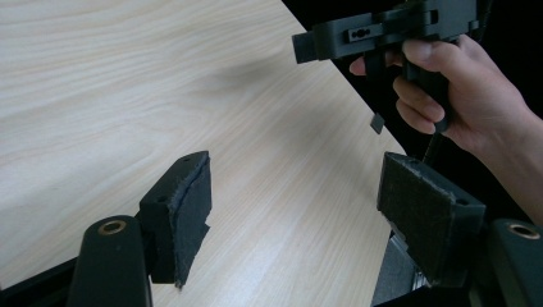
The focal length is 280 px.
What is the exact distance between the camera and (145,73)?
8.95 inches

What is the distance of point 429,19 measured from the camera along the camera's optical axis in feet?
0.57

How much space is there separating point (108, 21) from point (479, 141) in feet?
1.08

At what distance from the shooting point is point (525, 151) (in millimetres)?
220

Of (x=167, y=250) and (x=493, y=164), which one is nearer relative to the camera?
(x=167, y=250)

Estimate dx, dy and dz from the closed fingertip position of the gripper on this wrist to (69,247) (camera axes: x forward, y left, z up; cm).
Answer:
(3.6, 11.9, -4.3)

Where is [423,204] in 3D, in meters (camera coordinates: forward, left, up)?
(0.079, -0.043, -0.014)

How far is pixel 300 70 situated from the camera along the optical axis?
1.224 ft

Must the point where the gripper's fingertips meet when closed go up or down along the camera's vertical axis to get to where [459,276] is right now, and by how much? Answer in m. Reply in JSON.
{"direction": "down", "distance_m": 0.025}

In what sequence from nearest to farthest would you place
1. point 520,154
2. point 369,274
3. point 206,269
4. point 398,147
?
1. point 206,269
2. point 520,154
3. point 369,274
4. point 398,147

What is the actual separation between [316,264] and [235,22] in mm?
284

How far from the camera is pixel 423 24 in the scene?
0.17 meters

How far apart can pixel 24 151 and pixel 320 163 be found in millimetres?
248

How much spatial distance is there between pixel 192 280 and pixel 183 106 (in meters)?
0.14

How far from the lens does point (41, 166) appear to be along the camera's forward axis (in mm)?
158

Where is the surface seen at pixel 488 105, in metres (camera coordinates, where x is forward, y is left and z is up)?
(0.208, -0.164, 0.036)

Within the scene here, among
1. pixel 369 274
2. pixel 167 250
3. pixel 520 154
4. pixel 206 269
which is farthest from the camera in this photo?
pixel 369 274

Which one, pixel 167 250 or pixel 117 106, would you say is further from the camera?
pixel 117 106

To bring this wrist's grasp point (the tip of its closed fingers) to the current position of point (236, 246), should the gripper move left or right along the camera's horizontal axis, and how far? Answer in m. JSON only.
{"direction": "left", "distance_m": 0.036}

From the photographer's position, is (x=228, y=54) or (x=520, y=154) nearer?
(x=520, y=154)

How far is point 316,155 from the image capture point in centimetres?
31.3

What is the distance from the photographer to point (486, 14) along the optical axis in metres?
0.20

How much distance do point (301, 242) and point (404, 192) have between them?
0.556 ft

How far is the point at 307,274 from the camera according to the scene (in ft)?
0.76

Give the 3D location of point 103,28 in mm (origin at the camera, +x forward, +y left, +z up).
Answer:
(222, 136, 101)

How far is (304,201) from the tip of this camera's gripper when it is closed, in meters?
0.16

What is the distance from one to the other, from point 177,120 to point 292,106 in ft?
0.48
